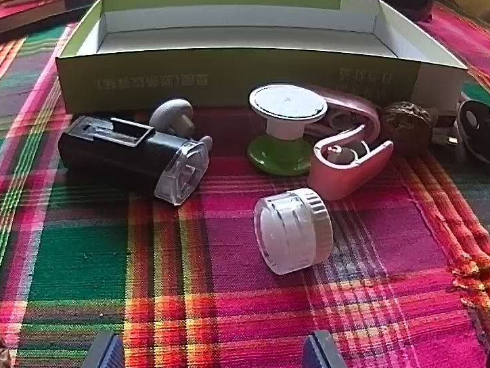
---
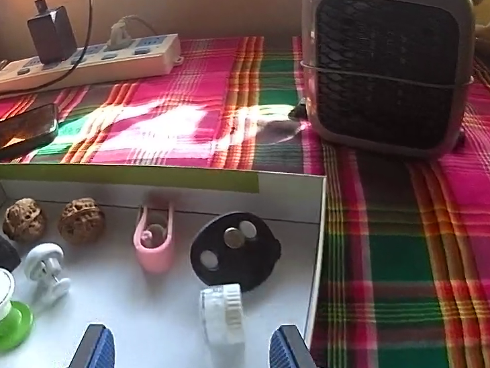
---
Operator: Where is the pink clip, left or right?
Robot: left
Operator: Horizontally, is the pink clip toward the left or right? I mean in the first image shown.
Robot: right
